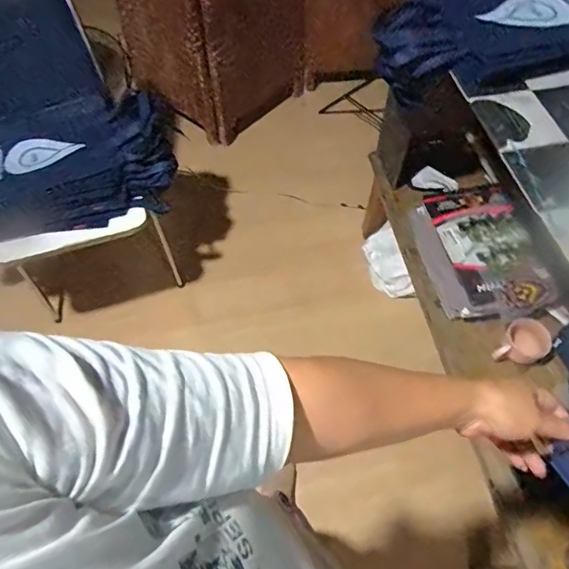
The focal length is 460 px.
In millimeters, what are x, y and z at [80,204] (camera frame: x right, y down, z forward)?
(-547, -214, 1219)

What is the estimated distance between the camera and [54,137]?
4.023 ft

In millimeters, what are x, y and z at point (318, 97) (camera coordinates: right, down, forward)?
(154, -855, 2071)

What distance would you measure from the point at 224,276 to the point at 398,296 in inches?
23.80

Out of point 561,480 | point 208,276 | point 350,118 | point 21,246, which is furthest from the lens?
point 350,118

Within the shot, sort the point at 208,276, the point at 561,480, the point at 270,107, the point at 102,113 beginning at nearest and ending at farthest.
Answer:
1. the point at 561,480
2. the point at 102,113
3. the point at 208,276
4. the point at 270,107

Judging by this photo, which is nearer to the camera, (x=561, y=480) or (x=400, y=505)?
(x=561, y=480)

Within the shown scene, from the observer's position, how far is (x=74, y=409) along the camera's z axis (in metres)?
0.206

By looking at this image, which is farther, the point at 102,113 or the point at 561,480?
the point at 102,113

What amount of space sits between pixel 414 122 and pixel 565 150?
1.857 ft

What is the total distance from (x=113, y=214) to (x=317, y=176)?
0.888 meters

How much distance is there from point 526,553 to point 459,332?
456 millimetres

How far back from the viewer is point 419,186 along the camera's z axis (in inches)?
53.71

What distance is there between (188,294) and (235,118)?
0.869m

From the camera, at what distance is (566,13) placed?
97.0 cm

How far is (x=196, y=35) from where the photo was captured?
155.5cm

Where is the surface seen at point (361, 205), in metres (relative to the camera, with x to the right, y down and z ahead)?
(0.300, -0.309, 1.783)

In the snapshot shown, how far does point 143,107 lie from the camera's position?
1215 millimetres

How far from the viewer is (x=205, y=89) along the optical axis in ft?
5.811

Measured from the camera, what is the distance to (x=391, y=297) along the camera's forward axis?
61.33 inches

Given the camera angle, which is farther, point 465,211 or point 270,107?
point 270,107

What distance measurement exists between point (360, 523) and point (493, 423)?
978 mm

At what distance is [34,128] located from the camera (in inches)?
47.82
